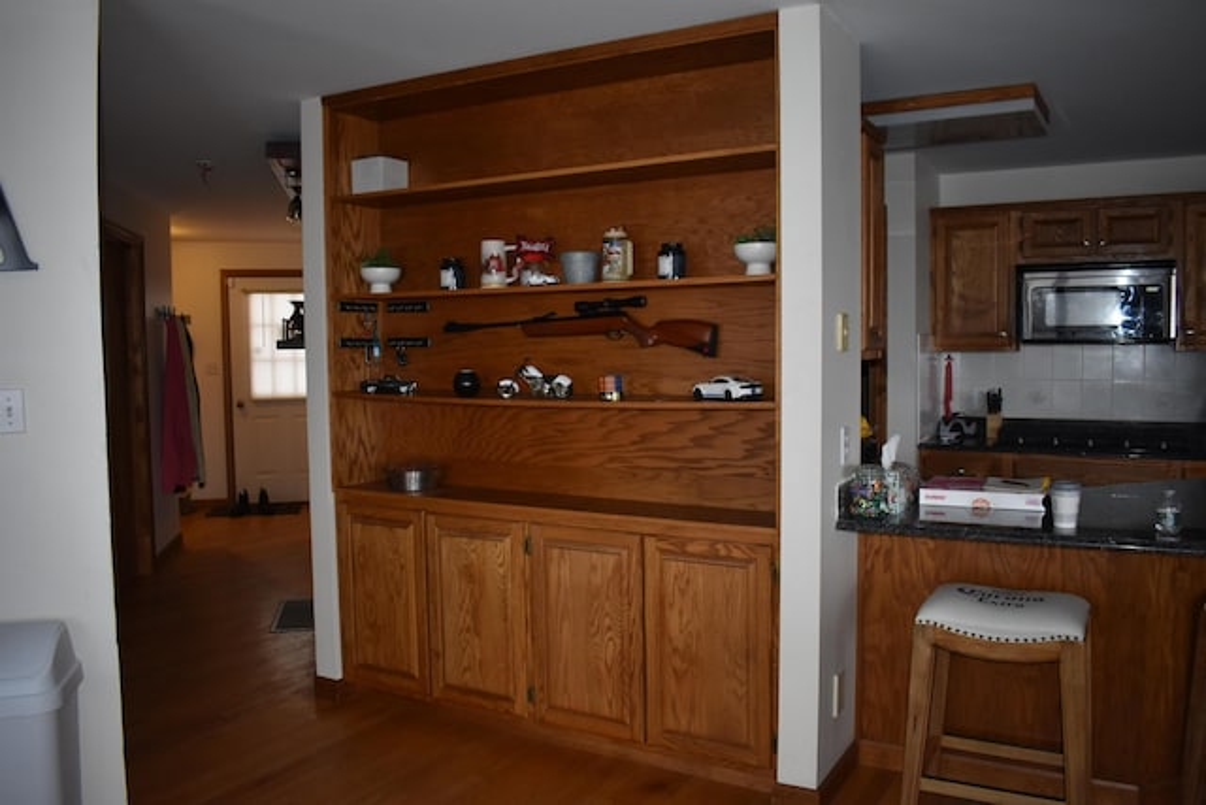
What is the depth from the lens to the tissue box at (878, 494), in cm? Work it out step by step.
Opposite edges: (840, 490), (916, 490)
True size across the view ≈ 23.5 cm
Size in the image = 916 - 840 = 76 px
Focal length ≈ 980 px
Depth = focal length * true size / size in the image = 980 * 23.5 / 76 = 303.0 cm
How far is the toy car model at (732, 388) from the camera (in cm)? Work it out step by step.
Opposite edges: (692, 388), (763, 388)
True size across the view ≈ 22.1 cm
Size in the image = 763 - 692 = 71 px
Depth = focal length * true size / size in the image = 980 * 22.1 / 71 = 305.0 cm
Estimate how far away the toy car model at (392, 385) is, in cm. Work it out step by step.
Opposite edges: (359, 384), (418, 386)
True size across the view ≈ 22.3 cm
Size in the image = sqrt((418 - 359)^2 + (386 - 384)^2) = 59 px
Depth = focal length * true size / size in the image = 980 * 22.3 / 59 = 370.4 cm
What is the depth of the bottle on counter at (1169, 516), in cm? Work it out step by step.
Opposite edges: (1169, 489), (1167, 537)
True size across the view ≈ 13.5 cm
Size in the image = sqrt((1169 - 1167)^2 + (537 - 489)^2) = 48 px
Depth = focal length * true size / size in the image = 980 * 13.5 / 48 = 275.6 cm
